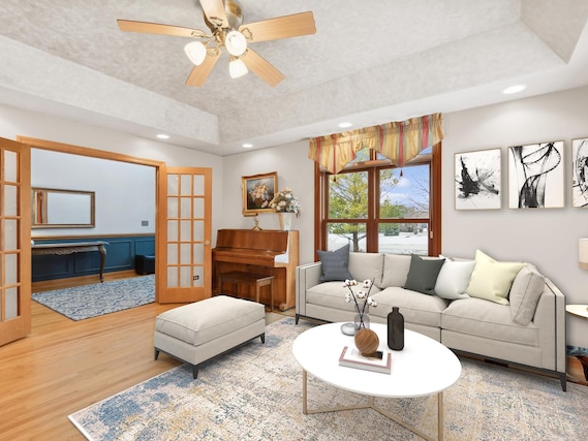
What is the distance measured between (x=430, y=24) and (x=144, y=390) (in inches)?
143

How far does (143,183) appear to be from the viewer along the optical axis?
7.41 m

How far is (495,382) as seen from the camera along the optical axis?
2.43m

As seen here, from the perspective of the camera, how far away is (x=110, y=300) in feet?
15.4

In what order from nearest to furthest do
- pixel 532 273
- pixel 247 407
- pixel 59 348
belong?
1. pixel 247 407
2. pixel 532 273
3. pixel 59 348

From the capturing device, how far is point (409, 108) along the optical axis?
10.9 feet

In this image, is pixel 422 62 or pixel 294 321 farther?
pixel 294 321

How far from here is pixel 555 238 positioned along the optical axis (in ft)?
9.69

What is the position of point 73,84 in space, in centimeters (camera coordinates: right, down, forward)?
(-226, -140, 306)

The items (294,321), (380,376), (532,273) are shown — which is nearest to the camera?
(380,376)

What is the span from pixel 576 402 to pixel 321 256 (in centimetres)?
253

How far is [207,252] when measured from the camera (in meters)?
4.79

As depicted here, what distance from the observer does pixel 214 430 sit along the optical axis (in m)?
1.82

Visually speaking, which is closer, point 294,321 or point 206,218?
point 294,321

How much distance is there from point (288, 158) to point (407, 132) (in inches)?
70.5

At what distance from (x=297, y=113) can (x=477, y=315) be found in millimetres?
2909

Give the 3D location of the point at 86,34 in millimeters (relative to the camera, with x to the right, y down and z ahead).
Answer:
(-1779, -1592, 2555)

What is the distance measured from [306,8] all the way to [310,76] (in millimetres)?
1072

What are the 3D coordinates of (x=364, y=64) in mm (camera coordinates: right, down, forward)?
(714, -1592, 3111)

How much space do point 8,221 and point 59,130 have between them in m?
1.16

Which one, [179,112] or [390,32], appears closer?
[390,32]

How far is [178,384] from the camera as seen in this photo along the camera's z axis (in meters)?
2.32

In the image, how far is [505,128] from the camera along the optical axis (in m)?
3.18
